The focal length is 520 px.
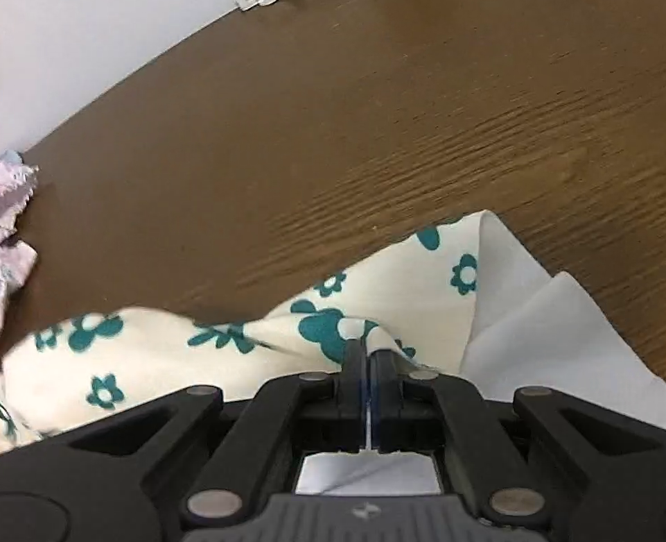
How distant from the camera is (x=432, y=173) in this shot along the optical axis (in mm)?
221

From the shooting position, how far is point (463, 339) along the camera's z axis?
168 millimetres

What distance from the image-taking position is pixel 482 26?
0.890 ft

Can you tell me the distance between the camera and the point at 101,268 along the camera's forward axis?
11.23 inches

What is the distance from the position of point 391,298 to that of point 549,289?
0.055 meters

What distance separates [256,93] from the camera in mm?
326

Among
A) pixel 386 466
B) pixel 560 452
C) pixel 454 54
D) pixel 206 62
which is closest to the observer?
pixel 560 452

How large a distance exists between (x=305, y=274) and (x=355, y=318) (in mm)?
51

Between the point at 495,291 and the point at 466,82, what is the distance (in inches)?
5.01

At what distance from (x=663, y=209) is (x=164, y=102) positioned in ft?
1.161

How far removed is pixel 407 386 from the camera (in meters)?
0.101

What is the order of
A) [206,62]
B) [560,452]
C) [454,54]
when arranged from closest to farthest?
[560,452]
[454,54]
[206,62]

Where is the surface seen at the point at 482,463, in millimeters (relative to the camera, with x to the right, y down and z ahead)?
(20, 27, 66)

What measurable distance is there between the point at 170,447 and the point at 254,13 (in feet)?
1.409

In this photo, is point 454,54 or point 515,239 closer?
point 515,239

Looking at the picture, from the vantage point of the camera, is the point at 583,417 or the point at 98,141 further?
the point at 98,141

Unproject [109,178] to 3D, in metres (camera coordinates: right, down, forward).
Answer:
(-0.162, -0.064, 0.346)

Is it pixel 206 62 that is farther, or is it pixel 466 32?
pixel 206 62

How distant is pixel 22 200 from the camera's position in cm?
40.1

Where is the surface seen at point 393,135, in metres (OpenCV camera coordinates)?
(0.029, -0.066, 0.246)

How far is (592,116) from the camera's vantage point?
20.2 centimetres

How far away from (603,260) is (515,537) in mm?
140

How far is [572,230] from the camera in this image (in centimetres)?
17.7
